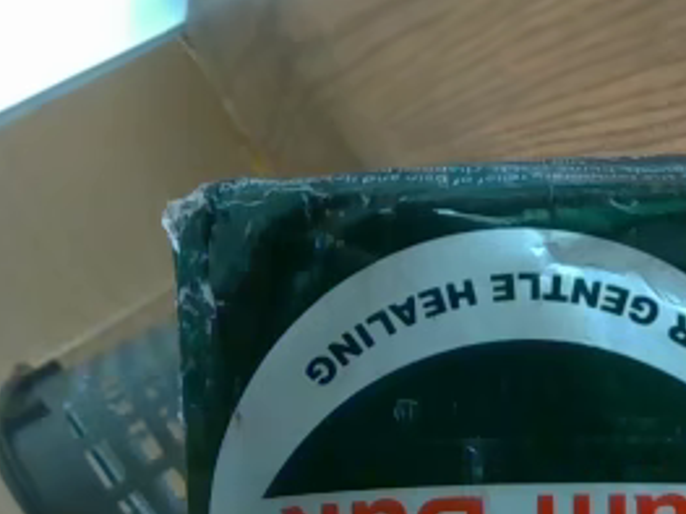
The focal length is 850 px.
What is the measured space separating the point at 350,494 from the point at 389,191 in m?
0.025

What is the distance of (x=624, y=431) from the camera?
0.220 ft

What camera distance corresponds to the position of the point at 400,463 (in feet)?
0.232

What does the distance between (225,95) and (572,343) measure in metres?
0.837

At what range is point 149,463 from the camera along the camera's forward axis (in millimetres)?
538

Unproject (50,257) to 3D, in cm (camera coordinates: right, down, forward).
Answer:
(-27.1, 0.0, 86.5)

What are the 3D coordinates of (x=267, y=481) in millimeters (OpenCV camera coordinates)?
(-6, 19, 73)

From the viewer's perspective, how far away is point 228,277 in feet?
0.244

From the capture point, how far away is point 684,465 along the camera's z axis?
0.216 ft

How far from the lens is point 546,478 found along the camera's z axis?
68mm

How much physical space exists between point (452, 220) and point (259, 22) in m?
0.577

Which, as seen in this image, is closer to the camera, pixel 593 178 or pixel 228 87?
pixel 593 178

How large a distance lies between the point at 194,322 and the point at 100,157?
0.831 meters

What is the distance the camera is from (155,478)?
1.738 ft

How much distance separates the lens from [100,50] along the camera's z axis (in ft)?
2.746

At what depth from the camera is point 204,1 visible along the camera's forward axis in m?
0.732

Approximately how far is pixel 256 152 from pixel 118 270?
17.7cm

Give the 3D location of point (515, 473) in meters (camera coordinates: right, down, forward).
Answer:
(0.014, 0.018, 0.068)

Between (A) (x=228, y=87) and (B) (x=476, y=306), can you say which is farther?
(A) (x=228, y=87)

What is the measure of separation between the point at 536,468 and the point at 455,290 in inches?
0.63
